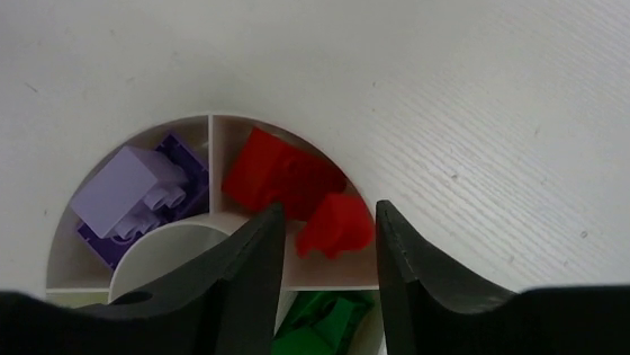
Question: Report the depth value at the purple lego at x=111, y=247. (in cm) Return JSON.
Answer: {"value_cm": 20.2}

Question: does the tool need to go right to center on the purple lego at x=111, y=247
Return JSON.
Answer: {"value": false}

